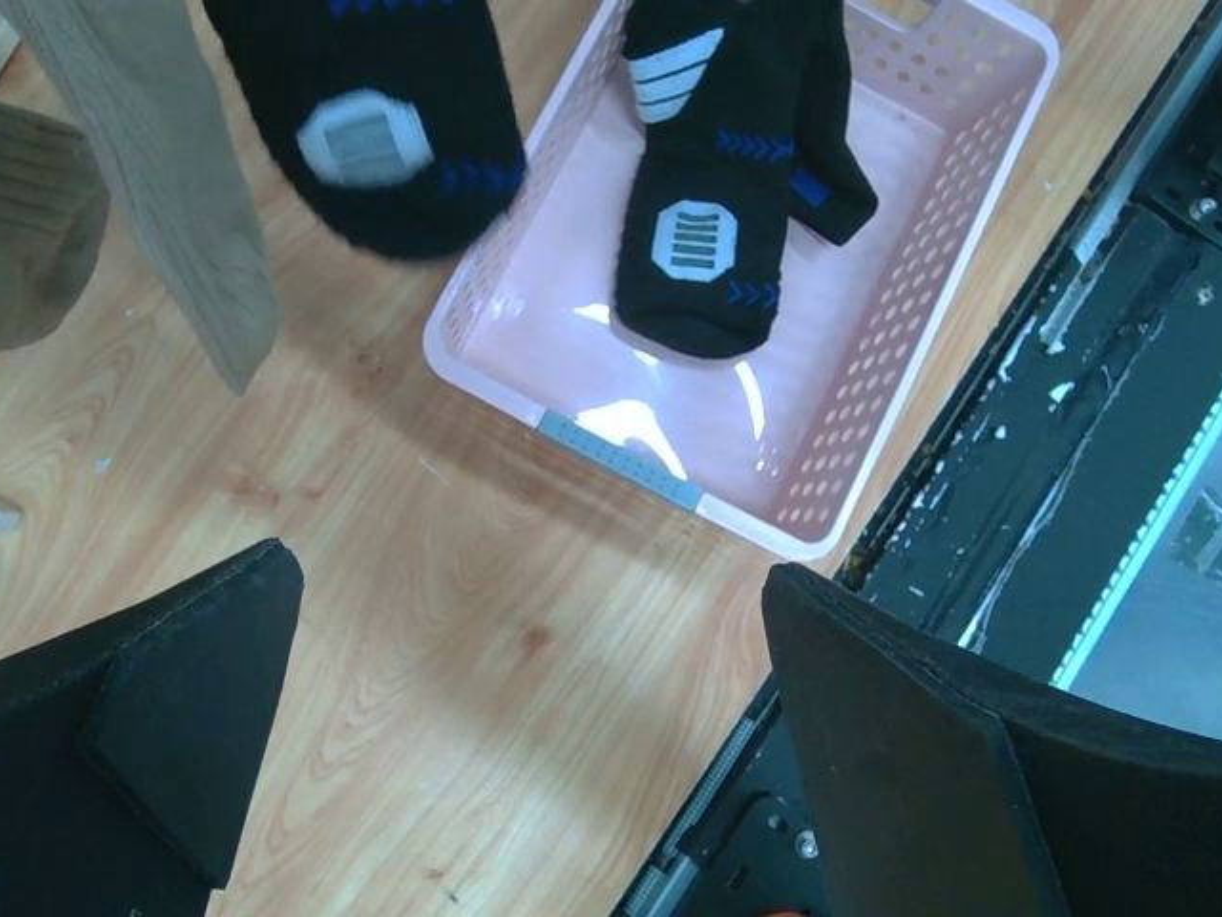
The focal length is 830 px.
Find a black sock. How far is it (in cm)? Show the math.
Location: (713, 62)
Edges: (639, 172), (789, 184)
Size in pixels = sqrt((789 - 639)^2 + (184 - 172)^2) = 150 px
True size ≈ 8.1 cm
Depth = focal length * true size / size in pixels = 830 * 8.1 / 150 = 44.8 cm
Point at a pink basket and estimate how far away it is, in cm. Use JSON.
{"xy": [747, 434], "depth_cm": 45.5}
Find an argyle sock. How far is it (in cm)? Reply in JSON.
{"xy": [837, 201], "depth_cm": 44.7}
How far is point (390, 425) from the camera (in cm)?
44.6
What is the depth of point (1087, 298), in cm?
48.1
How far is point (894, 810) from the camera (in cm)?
9.4
